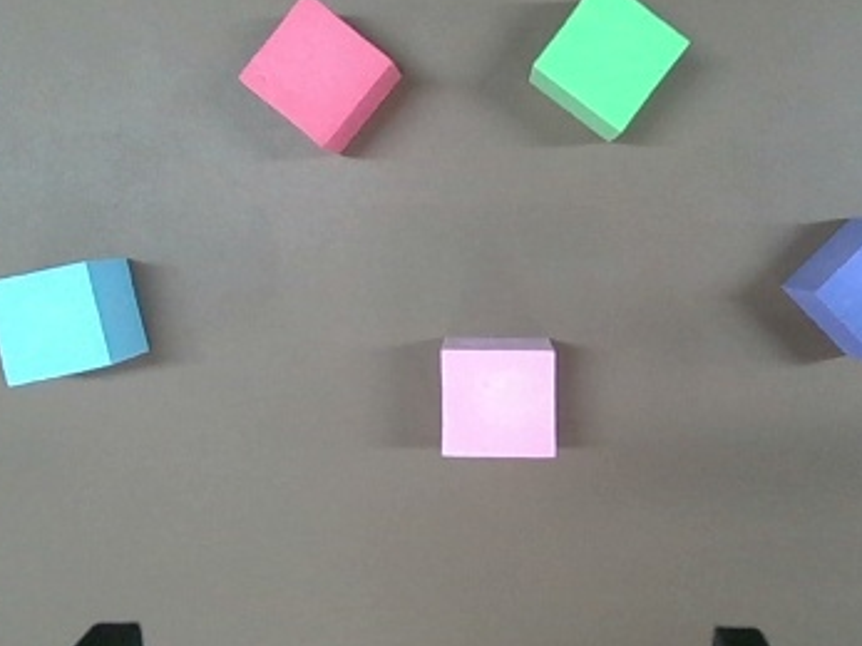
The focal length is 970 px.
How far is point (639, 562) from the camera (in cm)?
60.0
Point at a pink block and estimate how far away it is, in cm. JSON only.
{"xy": [316, 70], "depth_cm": 51.3}
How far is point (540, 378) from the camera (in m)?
0.53
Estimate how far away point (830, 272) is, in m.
0.53
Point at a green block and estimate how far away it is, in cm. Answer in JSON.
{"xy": [609, 58], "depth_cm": 50.9}
